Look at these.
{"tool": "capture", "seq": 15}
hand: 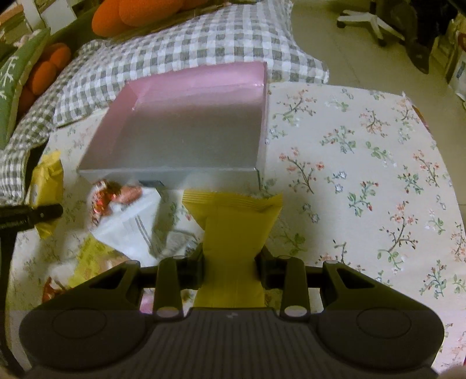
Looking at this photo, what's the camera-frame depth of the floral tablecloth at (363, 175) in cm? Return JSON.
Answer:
{"result_cm": 22.6}
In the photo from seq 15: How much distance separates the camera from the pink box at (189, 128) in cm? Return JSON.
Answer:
{"result_cm": 29.9}
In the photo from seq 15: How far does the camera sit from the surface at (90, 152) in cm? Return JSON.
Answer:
{"result_cm": 27.2}
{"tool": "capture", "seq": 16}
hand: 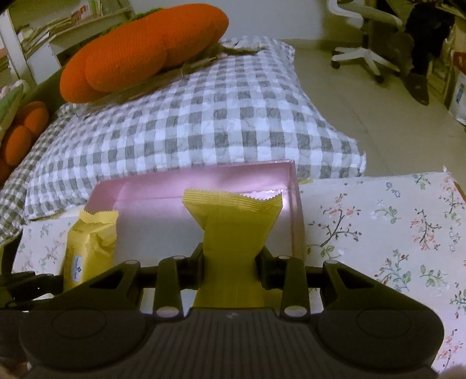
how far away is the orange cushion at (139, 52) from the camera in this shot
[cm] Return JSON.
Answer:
{"result_cm": 24.8}
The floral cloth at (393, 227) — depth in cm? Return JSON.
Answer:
{"result_cm": 18.7}
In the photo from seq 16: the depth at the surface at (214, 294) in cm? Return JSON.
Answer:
{"result_cm": 10.4}
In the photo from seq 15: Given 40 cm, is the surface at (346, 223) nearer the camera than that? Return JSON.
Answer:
{"result": true}
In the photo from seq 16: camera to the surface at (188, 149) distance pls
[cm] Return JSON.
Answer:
{"result_cm": 24.9}
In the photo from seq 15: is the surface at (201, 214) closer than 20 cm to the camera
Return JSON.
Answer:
{"result": true}
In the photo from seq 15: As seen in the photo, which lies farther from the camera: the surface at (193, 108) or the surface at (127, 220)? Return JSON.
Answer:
{"result": "surface at (193, 108)"}
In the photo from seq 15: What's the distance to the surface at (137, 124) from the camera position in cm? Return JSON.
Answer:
{"result_cm": 33.1}
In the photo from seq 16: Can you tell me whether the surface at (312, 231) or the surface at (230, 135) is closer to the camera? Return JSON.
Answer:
{"result": "surface at (312, 231)"}
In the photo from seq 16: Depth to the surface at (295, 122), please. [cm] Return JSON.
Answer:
{"result_cm": 23.8}
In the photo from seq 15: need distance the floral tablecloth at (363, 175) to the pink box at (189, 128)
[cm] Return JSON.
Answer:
{"result_cm": 24.4}
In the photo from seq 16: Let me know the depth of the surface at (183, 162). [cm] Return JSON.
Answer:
{"result_cm": 25.2}
